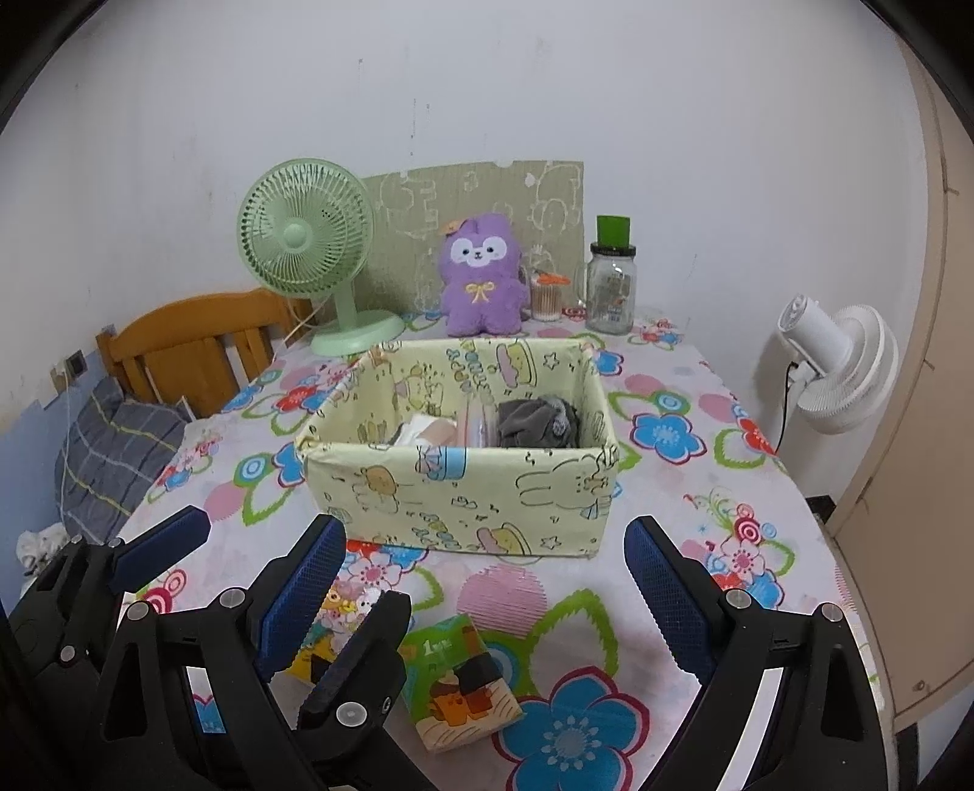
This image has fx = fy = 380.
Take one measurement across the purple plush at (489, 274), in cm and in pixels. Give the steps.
Physical size ≈ 12.4 cm
Opposite edges: (441, 276), (518, 273)
Apparent size = √((518 − 441)² + (276 − 273)²) = 77 px
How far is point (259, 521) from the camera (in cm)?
28.6
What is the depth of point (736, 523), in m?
0.243
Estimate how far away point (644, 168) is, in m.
0.515
